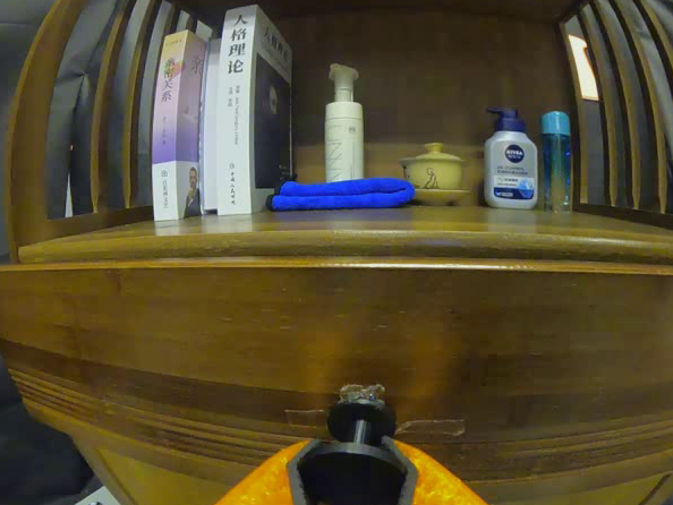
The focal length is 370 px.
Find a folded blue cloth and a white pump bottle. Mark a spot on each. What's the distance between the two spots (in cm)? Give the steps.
Folded blue cloth: at (343, 194), depth ≈ 33.2 cm
White pump bottle: at (343, 122), depth ≈ 35.9 cm
Gap across the image ≈ 10.7 cm
Depth gap = 35.9 - 33.2 = 2.7 cm
Total distance = √(gap across the image² + depth gap²) = √(10.7² + 2.7²) = 11.0 cm
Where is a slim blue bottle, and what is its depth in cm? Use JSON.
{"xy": [556, 160], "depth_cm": 36.1}
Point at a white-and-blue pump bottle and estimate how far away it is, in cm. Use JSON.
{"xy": [511, 162], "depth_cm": 36.4}
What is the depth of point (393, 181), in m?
0.34
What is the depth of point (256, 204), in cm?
32.2
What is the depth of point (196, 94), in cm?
29.2
